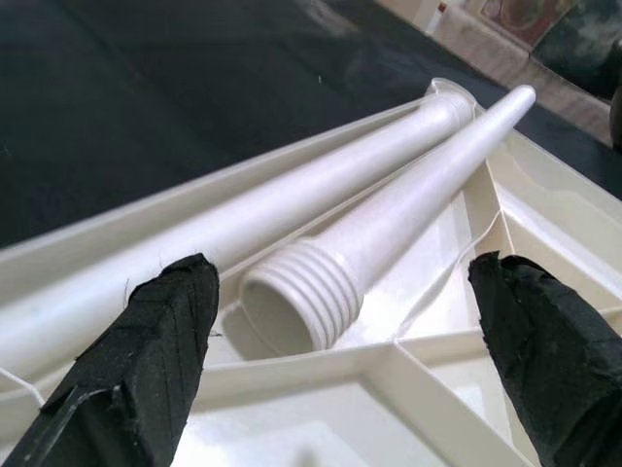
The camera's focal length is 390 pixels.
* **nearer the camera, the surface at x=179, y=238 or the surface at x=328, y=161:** surface at x=179, y=238
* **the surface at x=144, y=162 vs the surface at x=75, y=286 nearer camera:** surface at x=75, y=286
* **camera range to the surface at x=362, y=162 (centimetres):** 25.6
